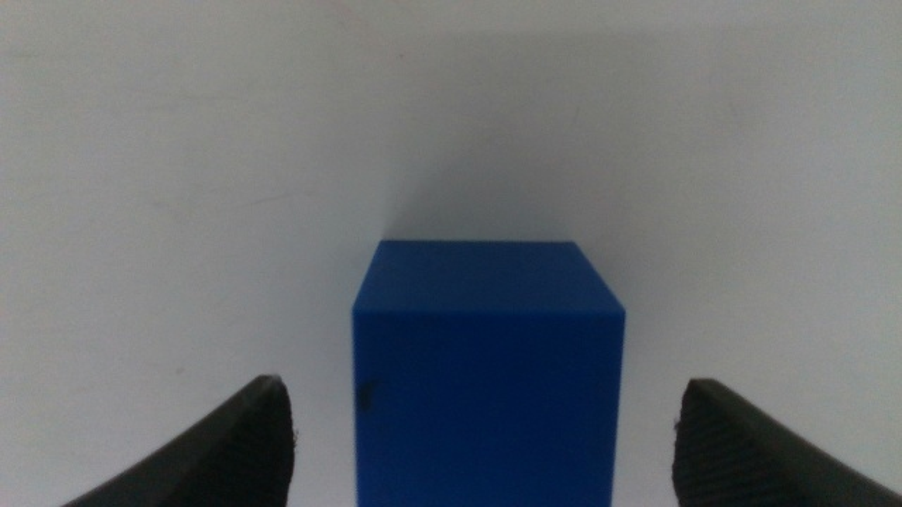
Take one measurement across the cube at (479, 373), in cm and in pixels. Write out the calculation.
Physical size ≈ 5.5 cm
Edges: (354, 373), (620, 373)
Size in the image = 620 − 354 = 266 px
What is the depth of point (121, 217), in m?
0.166
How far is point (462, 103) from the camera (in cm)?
15.4
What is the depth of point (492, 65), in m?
0.151
